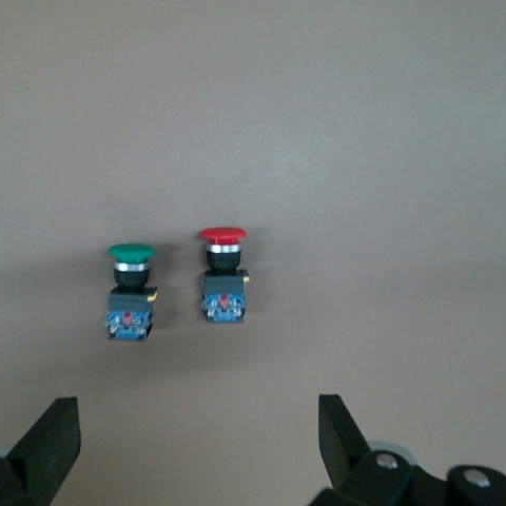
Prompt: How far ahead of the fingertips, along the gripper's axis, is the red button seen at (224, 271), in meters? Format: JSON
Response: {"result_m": 0.19}

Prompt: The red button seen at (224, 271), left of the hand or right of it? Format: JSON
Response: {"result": "right"}

